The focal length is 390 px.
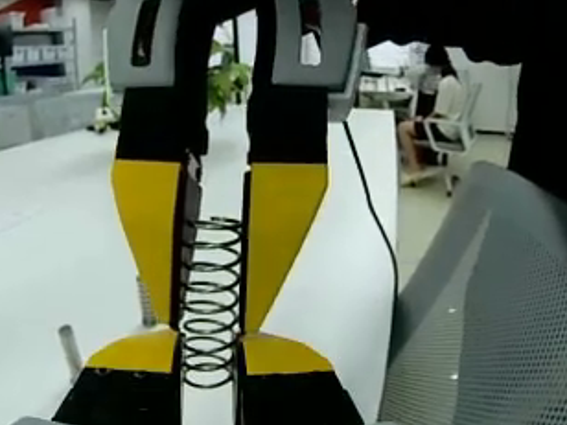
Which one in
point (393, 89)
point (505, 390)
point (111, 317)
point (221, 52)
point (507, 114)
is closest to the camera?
point (505, 390)

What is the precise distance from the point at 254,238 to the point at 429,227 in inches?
109.32

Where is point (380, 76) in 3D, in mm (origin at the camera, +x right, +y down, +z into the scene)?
(913, -1199, 3325)

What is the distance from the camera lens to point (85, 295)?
385 mm

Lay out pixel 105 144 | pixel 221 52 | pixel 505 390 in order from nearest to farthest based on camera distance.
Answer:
pixel 505 390
pixel 221 52
pixel 105 144

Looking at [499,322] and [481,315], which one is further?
[481,315]

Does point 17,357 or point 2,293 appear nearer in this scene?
point 17,357

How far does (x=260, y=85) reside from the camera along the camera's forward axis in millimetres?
109

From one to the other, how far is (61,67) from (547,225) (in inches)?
269.36

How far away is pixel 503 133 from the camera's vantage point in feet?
16.55

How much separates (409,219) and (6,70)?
4264 mm

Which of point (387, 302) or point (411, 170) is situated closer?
point (387, 302)

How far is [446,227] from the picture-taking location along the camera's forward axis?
1.216 feet

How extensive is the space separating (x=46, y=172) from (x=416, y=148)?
3.17 meters

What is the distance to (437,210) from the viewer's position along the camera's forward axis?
2938 mm

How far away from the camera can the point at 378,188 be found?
0.75 meters

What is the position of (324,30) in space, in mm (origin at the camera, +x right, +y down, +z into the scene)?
(14, -55, 109)

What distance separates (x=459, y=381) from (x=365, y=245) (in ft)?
0.97

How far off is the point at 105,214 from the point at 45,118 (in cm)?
145.1

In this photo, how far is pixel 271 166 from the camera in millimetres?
104

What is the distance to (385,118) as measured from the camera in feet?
5.29

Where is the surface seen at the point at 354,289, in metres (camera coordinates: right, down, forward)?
(0.080, 0.087, 0.426)

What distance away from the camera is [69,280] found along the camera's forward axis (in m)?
0.41
